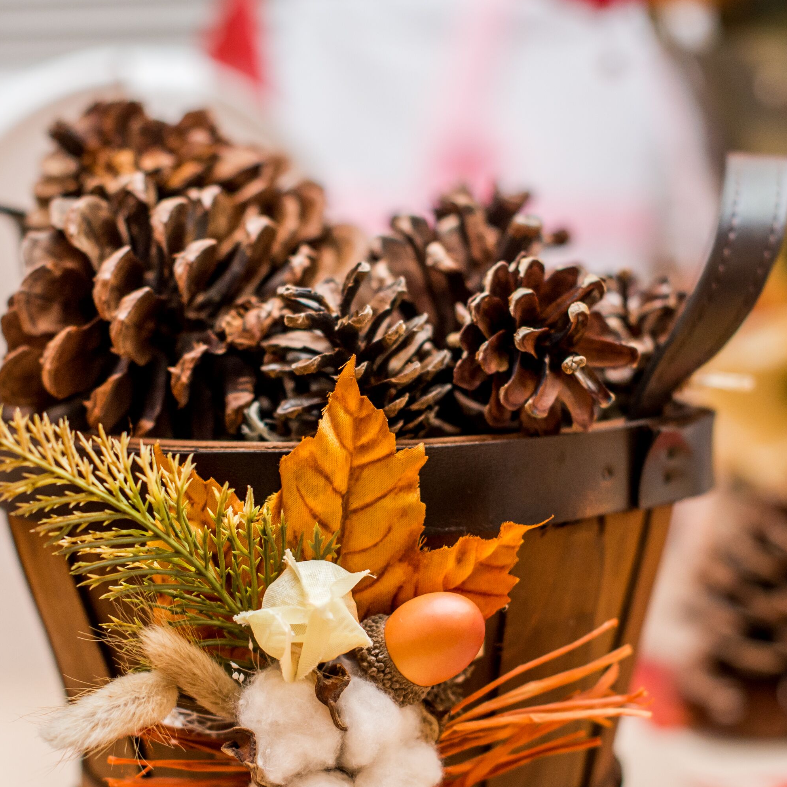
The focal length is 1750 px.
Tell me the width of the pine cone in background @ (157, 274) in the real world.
67 mm

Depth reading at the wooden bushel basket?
410 mm

